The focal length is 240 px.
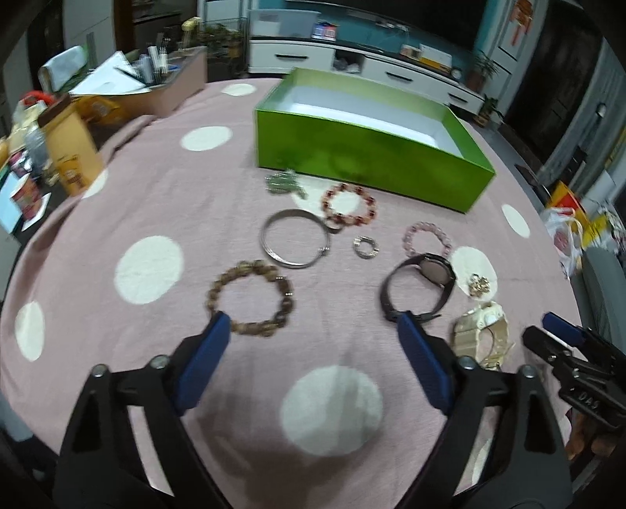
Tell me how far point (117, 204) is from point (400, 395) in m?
0.338

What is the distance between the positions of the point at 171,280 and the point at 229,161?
16.0cm

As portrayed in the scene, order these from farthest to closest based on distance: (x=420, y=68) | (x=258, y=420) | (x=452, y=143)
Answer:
(x=420, y=68)
(x=452, y=143)
(x=258, y=420)

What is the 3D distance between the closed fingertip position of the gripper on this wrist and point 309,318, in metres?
0.048

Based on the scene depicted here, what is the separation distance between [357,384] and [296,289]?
0.087 m

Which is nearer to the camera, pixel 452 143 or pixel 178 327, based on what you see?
pixel 178 327

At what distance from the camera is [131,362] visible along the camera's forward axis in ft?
0.423

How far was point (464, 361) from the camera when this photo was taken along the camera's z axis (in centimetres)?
6.8

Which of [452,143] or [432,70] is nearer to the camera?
[452,143]

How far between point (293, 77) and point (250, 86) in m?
0.159

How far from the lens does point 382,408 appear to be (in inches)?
5.55

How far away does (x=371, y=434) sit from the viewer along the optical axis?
0.129 meters

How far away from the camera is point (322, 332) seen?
170 mm

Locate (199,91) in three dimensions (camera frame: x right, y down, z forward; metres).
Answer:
(-0.243, -0.335, 0.392)

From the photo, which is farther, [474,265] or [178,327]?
[474,265]

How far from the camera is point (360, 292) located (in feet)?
0.631

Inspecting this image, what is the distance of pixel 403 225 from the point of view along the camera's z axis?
241mm

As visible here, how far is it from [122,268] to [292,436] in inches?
7.82

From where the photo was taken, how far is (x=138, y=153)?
0.260 meters

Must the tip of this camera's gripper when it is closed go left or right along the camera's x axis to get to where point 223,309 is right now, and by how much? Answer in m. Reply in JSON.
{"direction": "left", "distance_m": 0.067}

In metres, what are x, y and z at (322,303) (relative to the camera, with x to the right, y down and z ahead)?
(0.007, 0.043, 0.183)

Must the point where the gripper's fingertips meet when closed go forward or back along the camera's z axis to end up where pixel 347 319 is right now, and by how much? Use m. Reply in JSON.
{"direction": "forward", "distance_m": 0.047}

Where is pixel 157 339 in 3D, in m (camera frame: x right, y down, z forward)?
(-0.118, 0.069, 0.145)

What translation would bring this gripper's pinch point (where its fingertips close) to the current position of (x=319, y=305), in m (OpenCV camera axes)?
(0.005, 0.009, 0.051)

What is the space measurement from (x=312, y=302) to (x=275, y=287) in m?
0.031

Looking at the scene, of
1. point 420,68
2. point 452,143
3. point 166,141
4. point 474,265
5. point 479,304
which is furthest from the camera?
point 420,68

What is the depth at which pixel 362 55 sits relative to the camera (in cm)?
135.1
